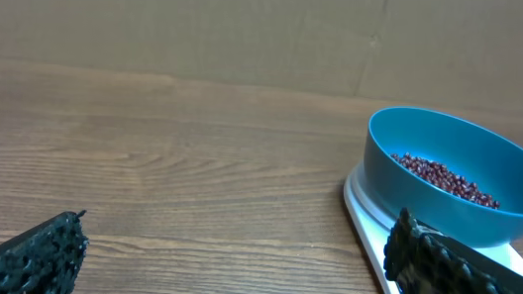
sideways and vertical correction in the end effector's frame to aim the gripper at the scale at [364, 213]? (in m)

right: 0.123 meters, then down: 0.157 meters

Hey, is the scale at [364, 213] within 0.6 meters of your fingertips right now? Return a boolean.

true

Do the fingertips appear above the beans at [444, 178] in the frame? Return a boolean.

false

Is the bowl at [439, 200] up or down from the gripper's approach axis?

down

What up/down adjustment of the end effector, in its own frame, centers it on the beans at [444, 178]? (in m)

down: 0.130 meters

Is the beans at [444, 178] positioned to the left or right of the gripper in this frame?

right

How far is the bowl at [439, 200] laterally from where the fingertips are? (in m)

right: 0.155 meters

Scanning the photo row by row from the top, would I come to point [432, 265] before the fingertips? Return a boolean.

false

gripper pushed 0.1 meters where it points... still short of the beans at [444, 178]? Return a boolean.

true

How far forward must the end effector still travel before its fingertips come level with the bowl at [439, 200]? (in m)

0.126 meters

